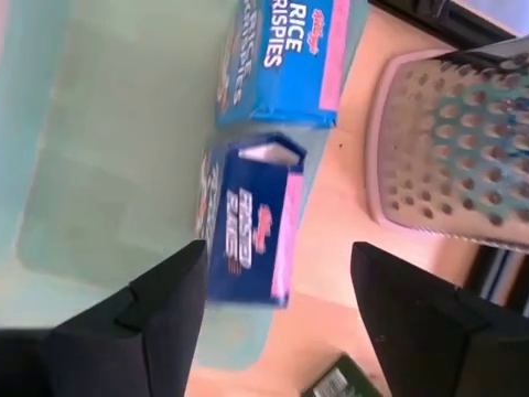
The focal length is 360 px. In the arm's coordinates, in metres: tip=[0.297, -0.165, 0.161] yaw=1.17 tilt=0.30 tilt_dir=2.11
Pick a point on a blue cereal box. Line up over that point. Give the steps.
Blue cereal box: pixel (252, 165)
Where the gripper would land: (255, 225)
Offset right in the picture ≈ -0.001 m
Offset up in the picture ≈ 0.026 m
Picture right, in the arm's axes = (cos(yaw), sin(yaw)) = (cos(1.17), sin(1.17)) = (0.390, 0.921)
Picture up, in the arm's axes = (-sin(yaw), cos(yaw)) = (-0.921, 0.390)
Move = offset right × picture right + offset up × picture up = -0.001 × (0.390, 0.921) + 0.026 × (-0.921, 0.390) = (-0.024, 0.009) m
Target = tip + move = (0.297, -0.165) + (-0.024, 0.009) = (0.273, -0.156) m
Length of the move = √((-0.024)² + 0.009²) = 0.026 m
Lined up before moving (within 0.02 m)? 0.026 ≥ 0.02, so no
